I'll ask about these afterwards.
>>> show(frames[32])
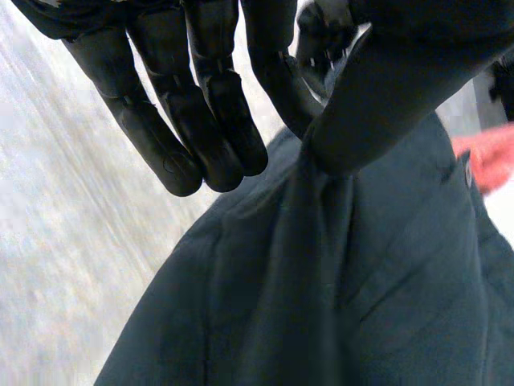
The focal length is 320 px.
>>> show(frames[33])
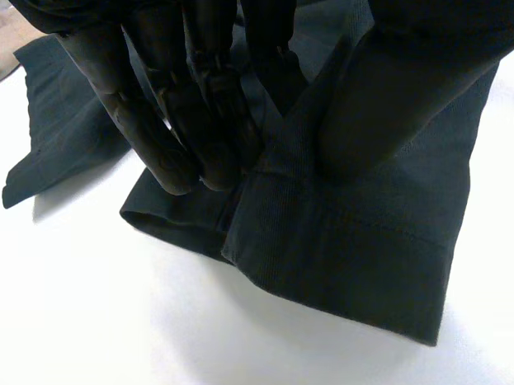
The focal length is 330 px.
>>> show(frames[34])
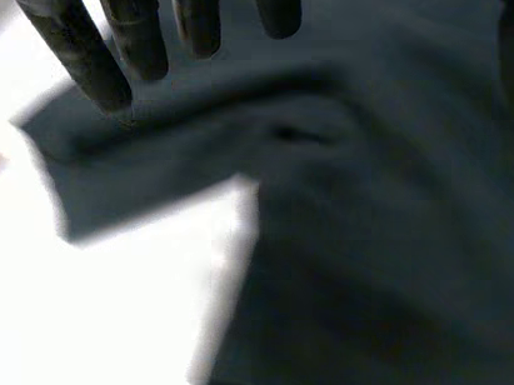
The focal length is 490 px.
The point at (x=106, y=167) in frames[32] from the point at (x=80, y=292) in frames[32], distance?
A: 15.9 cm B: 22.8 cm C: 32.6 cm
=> B
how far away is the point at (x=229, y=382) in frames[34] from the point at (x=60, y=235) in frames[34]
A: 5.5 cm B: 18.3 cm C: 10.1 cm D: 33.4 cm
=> B
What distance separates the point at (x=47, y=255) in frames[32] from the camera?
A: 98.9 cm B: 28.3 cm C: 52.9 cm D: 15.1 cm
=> C
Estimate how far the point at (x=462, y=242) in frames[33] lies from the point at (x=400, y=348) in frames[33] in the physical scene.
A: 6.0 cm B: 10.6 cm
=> A
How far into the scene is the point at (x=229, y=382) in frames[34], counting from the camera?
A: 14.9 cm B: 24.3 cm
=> B
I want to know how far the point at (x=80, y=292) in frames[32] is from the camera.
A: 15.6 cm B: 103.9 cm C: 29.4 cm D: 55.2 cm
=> D
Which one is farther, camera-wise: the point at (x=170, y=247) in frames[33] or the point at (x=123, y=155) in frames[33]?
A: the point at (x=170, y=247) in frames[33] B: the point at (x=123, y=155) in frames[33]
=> B
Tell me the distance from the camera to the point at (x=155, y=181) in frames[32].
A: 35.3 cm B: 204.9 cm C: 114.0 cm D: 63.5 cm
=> D
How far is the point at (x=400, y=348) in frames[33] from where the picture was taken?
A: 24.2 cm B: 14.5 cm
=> B
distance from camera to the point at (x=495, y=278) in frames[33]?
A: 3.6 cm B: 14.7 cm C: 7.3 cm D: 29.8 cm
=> B
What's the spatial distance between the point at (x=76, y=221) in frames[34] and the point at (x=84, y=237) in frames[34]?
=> 1.6 cm
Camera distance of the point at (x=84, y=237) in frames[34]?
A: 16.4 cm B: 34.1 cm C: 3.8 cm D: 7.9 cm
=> B
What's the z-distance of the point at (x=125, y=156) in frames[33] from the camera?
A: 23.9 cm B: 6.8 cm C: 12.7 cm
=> A
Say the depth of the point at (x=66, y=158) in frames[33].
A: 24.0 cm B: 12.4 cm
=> A
